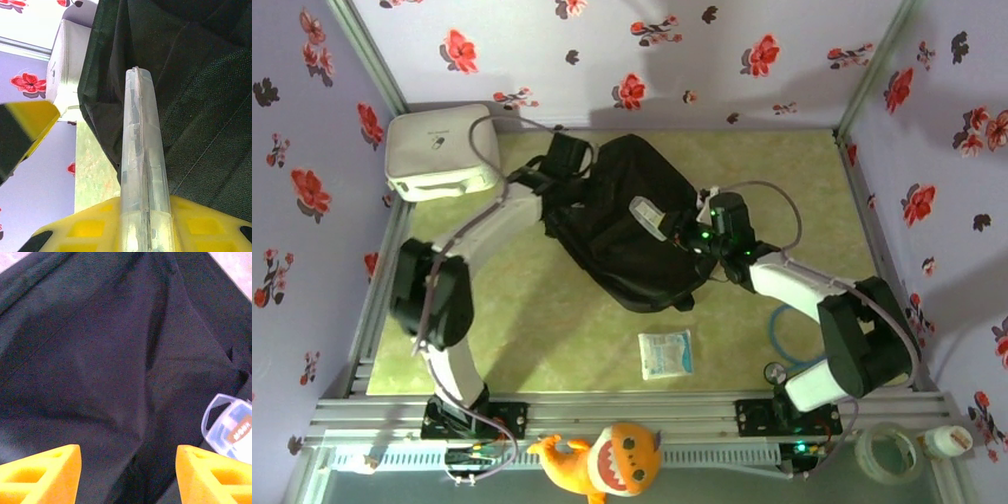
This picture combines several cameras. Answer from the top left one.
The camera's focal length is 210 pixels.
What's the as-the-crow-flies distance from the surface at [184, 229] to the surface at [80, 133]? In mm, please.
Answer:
607 millimetres
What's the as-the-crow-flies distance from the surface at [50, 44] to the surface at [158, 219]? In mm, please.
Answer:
769 millimetres
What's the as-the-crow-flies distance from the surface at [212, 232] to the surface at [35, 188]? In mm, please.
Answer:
712 millimetres
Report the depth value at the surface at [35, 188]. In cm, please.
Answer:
68.2 centimetres
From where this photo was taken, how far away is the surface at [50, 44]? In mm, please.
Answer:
715 millimetres
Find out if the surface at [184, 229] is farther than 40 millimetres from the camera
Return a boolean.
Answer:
true
